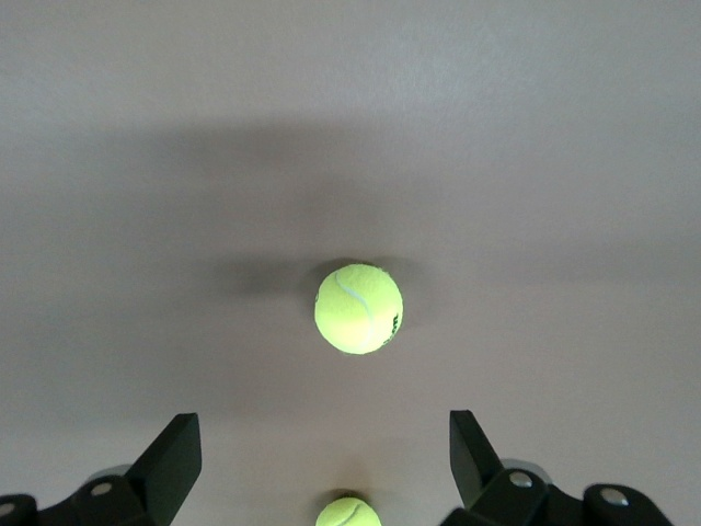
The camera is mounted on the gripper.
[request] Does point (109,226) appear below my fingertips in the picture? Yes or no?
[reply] no
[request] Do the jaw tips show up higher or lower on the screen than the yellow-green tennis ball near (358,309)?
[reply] lower
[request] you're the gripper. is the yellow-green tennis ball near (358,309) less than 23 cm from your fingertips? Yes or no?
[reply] yes
